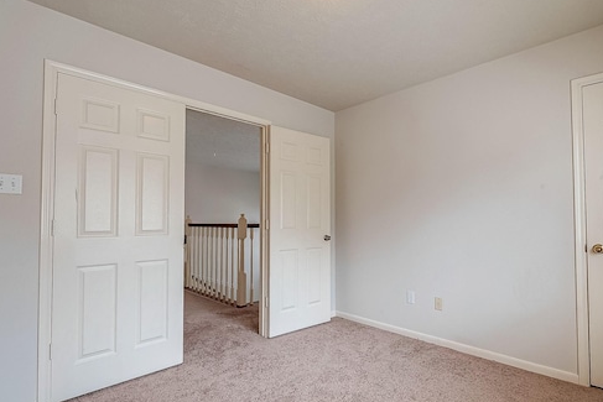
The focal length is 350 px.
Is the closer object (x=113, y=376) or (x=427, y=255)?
(x=113, y=376)

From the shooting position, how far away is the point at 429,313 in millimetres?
3100

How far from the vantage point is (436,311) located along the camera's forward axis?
3.04m

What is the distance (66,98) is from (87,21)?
538mm

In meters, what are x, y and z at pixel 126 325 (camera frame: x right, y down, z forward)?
(-1.18, 0.85, 2.52)

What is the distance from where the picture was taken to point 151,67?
2.65 meters

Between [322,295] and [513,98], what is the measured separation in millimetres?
2593

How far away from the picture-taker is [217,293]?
5.06 meters

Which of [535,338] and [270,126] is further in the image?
[270,126]

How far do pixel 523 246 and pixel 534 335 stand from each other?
640mm

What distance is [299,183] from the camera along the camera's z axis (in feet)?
11.7

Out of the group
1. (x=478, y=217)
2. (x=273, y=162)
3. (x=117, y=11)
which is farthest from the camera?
(x=273, y=162)

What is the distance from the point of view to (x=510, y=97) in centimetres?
254

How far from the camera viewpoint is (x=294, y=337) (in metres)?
3.30

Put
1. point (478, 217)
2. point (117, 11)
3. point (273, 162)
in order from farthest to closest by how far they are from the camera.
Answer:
1. point (273, 162)
2. point (478, 217)
3. point (117, 11)

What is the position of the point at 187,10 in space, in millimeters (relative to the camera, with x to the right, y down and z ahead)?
(-697, -1184, 2162)

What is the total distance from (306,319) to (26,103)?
2824 mm

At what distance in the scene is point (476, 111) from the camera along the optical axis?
2.76m

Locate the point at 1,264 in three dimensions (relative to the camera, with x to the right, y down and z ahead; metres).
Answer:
(-1.63, 0.34, 2.07)

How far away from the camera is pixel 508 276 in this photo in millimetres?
2571

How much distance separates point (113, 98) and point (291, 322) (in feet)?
8.01

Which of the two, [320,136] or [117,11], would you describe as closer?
[117,11]

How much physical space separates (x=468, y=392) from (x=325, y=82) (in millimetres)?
2680
